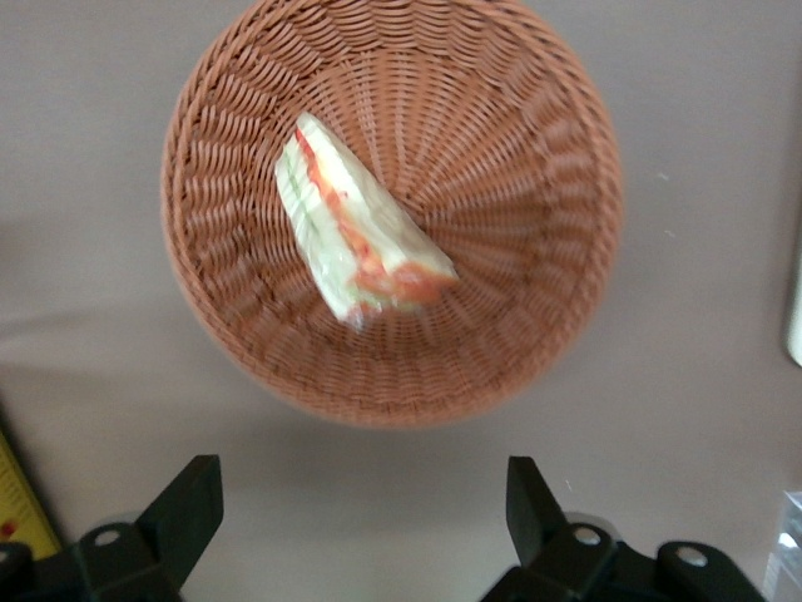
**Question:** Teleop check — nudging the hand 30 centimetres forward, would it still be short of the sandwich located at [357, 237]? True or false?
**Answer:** false

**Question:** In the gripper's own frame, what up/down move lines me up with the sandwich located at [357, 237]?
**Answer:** The up/down move of the end effector in its own frame that lines it up with the sandwich located at [357, 237] is 7.3 centimetres up.

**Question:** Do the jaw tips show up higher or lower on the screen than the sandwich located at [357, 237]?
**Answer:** In the photo, the jaw tips appear lower than the sandwich located at [357, 237].

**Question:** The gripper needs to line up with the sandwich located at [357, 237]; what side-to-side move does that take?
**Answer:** The side-to-side move that centers the gripper on the sandwich located at [357, 237] is 1.2 centimetres to the left.

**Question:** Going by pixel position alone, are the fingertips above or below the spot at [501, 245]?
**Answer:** In the picture, the fingertips are below the spot at [501, 245].

